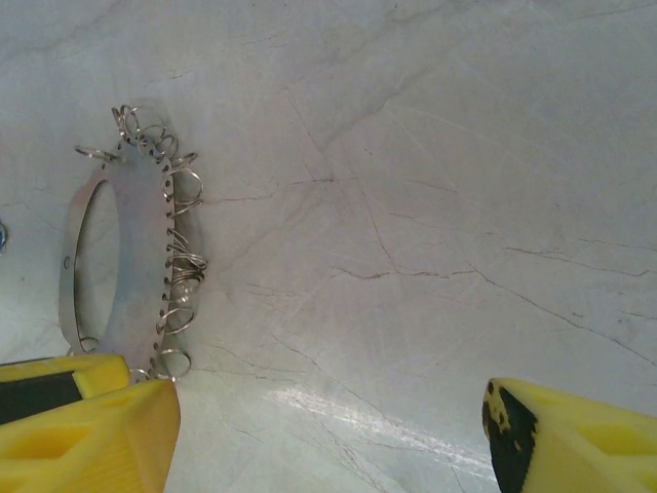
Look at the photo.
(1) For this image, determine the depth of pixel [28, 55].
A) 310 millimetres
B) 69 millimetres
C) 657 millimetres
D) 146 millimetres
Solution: A)
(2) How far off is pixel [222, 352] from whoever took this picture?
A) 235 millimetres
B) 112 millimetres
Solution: A)
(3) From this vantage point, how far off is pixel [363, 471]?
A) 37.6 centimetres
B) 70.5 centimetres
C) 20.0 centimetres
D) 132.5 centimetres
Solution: C)
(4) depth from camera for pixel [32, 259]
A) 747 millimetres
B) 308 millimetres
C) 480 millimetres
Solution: B)
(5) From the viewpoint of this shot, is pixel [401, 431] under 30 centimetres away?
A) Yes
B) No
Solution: A)
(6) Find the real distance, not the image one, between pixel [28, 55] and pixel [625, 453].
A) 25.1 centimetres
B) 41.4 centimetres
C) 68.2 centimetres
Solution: B)
